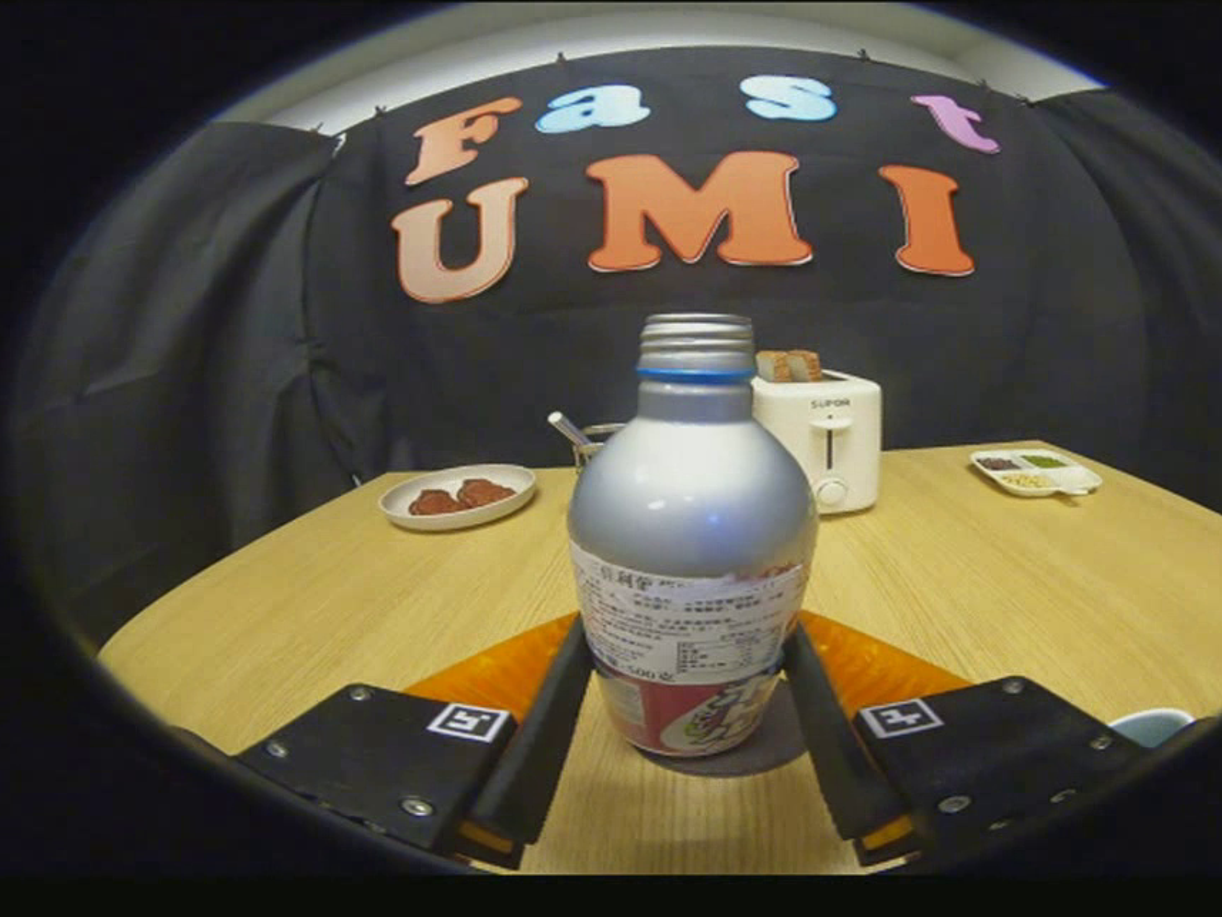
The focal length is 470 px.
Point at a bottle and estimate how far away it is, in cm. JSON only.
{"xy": [695, 512], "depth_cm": 9.2}
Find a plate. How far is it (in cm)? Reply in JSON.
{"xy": [511, 477], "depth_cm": 59.6}
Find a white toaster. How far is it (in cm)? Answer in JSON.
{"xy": [822, 415], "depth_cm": 41.3}
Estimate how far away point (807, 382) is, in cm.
47.1
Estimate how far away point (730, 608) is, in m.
0.096
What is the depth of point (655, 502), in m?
0.094
